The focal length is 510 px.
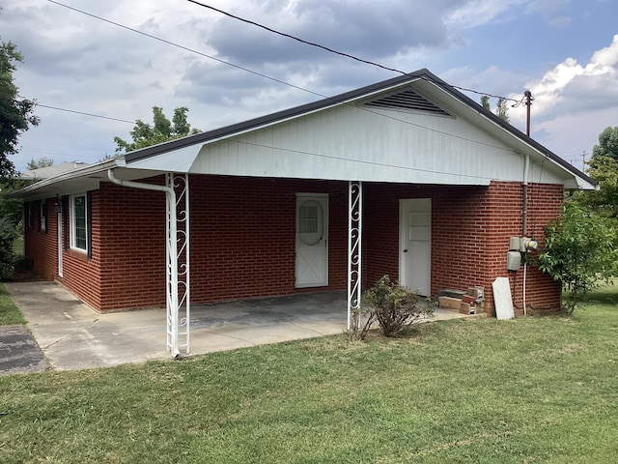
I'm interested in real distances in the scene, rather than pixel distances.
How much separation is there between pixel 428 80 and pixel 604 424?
17.6ft

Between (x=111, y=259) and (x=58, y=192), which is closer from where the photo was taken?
(x=111, y=259)

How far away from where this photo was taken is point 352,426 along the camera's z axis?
419 centimetres

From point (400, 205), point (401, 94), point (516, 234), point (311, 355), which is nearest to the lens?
point (311, 355)

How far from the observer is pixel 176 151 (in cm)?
564

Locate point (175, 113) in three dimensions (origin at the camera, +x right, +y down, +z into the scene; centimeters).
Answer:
(-991, -877, 3772)

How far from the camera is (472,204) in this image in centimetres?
927

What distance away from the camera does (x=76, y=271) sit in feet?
34.1

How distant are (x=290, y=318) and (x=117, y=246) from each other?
327 cm

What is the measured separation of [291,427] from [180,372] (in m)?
1.79

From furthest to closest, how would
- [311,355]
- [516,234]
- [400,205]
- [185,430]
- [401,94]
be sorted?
[400,205] > [516,234] > [401,94] > [311,355] > [185,430]

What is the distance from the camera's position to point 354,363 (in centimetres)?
595

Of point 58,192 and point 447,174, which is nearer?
point 447,174

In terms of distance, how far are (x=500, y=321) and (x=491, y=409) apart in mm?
4404

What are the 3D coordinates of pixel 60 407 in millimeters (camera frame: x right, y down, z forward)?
(-2163, 1524, 4426)

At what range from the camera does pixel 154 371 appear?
5.45m

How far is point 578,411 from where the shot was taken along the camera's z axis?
459 cm

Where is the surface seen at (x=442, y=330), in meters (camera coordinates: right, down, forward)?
(2.04, 1.49, 7.75)

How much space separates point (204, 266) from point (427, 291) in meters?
4.52

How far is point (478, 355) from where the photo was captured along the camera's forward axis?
644cm

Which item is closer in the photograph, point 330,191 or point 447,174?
point 447,174

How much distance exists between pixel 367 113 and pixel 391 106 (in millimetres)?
526

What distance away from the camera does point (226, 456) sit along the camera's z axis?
3666 mm
